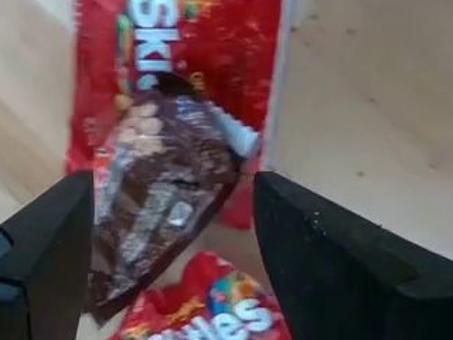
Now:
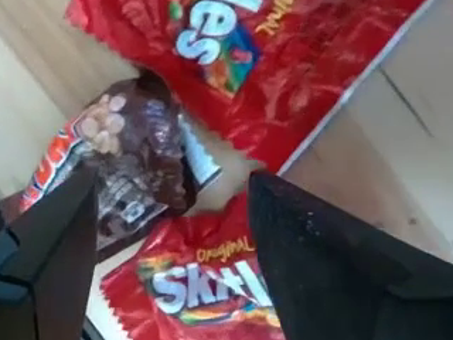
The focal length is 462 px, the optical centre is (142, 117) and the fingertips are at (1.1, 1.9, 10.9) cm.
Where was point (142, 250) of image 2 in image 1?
[124, 322]
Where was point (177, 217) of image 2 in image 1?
[149, 291]
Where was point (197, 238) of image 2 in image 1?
[165, 306]
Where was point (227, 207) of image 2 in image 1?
[183, 277]
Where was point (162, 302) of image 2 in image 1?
out of view
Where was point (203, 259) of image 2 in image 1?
[170, 322]
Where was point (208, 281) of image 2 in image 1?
out of view
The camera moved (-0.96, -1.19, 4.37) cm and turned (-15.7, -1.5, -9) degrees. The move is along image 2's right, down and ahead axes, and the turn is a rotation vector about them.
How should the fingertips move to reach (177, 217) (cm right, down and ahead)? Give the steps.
Match in image 1: (149, 291)
Lens distortion: small
Without the rotation = (149, 291) rotated by (15.7, 1.5, 9) degrees = (144, 157)
Disparity in y = 157 − 217 = -60 px
Pixels from centre = 157 − 117 = 40 px
Depth = (focal length × move down − pixels from centre × move ahead) ÷ disparity = (462 × (-1.19) − 40 × 4.37) ÷ (-60) = (-549.78 − 174.8) ÷ (-60) = -724.58 ÷ (-60) = 12.1 cm
Right of the camera = (x − centre x) × depth ÷ focal length = (177 − 142) × 12.1 ÷ 462 = 0.9 cm
Down from the camera = (y − centre y) × depth ÷ focal length = (217 − 117) × 12.1 ÷ 462 = 2.6 cm
From the fingertips = (right, down, depth) − fingertips = (0.9, 2.6, 12.1) − (1.1, 1.9, 10.9) = (-0.2, 0.7, 1.2) cm
Between the fingers? maybe
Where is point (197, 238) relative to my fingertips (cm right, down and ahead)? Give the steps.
Match in image 1: (165, 306)
Lens distortion: small
Without the rotation = (165, 306) rotated by (15.7, 1.5, 9) degrees = (157, 173)
Disparity in y = 173 − 238 = -65 px
Pixels from centre = 173 − 117 = 56 px
Depth = (focal length × move down − pixels from centre × move ahead) ÷ disparity = (462 × (-1.19) − 56 × 4.37) ÷ (-65) = (-549.78 − 244.72) ÷ (-65) = -794.5 ÷ (-65) = 12.2 cm
Right of the camera = (x − centre x) × depth ÷ focal length = (197 − 142) × 12.2 ÷ 462 = 1.5 cm
Down from the camera = (y − centre y) × depth ÷ focal length = (238 − 117) × 12.2 ÷ 462 = 3.2 cm
From the fingertips = (right, down, depth) − fingertips = (1.5, 3.2, 12.2) − (1.1, 1.9, 10.9) = (0.4, 1.3, 1.3) cm
Between the fingers? maybe
